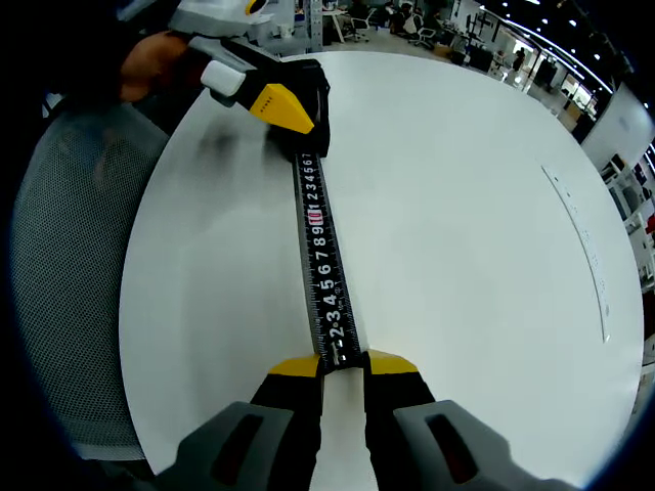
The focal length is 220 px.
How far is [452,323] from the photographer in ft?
0.433

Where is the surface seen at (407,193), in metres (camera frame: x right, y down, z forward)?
(0.063, -0.049, 0.176)

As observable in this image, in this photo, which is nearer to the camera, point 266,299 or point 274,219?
point 266,299

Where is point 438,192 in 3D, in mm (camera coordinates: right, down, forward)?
(95, -53, 177)

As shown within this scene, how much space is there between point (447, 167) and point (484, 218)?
6.6 cm

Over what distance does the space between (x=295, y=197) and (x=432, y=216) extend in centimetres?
11.5

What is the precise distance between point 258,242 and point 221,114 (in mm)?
243

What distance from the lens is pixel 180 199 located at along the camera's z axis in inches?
7.00

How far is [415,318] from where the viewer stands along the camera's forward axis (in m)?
0.135

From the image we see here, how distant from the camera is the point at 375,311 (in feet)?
0.451

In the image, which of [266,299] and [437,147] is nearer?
[266,299]

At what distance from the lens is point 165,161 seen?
0.208 meters

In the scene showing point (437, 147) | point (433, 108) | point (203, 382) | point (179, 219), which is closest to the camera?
point (203, 382)

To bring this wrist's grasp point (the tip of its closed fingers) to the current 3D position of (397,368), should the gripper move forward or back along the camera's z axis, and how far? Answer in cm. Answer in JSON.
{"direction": "back", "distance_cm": 4.1}

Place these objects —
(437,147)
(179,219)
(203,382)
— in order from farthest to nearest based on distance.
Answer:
1. (437,147)
2. (179,219)
3. (203,382)

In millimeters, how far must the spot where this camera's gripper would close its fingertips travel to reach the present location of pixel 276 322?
45

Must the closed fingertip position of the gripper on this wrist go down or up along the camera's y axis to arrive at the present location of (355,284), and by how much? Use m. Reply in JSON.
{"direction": "up", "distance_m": 0.039}

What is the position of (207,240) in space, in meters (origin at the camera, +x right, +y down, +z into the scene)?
(-0.106, -0.008, 0.158)

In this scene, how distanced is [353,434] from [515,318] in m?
0.156

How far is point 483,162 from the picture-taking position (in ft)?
0.658

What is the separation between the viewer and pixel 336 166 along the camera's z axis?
0.188 m

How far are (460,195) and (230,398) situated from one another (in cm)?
25.3

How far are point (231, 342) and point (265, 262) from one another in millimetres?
63

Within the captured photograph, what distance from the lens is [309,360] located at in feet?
0.306

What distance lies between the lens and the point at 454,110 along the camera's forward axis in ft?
0.816

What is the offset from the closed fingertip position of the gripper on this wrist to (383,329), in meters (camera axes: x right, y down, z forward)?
(0.027, -0.010, 0.007)

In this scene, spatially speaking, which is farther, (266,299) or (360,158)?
(360,158)
